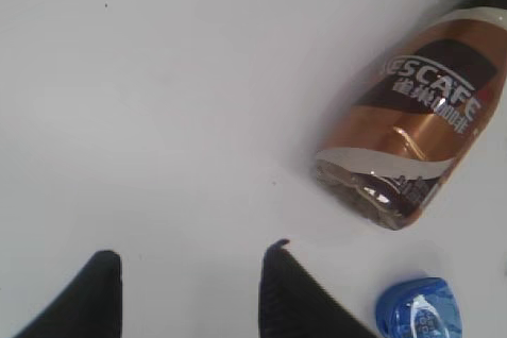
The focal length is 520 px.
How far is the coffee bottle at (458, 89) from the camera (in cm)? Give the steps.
Actual size ≈ 5.3 cm
Edge pixels: (401, 46), (492, 115)
Apparent size = √((492 − 401)² + (115 − 46)²) = 114 px
Depth = focal length × actual size ÷ apparent size = 520 × 5.3 ÷ 114 = 24.2 cm
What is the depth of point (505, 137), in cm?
29.9
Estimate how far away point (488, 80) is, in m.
0.245
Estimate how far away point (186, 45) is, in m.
0.294
